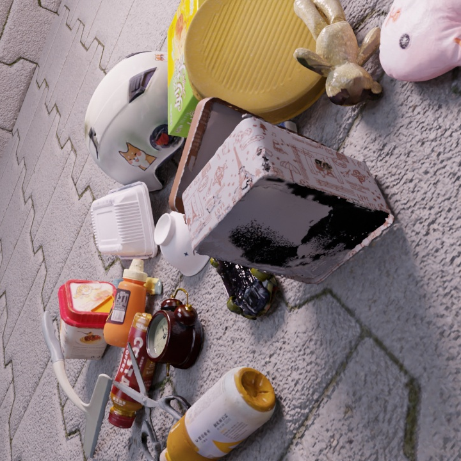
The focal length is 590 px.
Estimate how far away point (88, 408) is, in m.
0.989
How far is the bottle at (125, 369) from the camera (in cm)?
91.5
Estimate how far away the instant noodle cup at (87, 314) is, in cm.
110.1
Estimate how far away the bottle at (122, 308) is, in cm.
99.0
